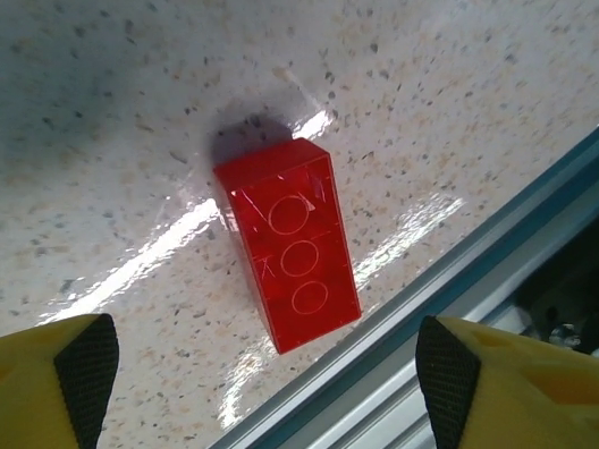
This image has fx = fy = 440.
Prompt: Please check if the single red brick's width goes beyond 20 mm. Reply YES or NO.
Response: YES

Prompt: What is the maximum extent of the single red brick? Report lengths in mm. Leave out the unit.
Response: 68

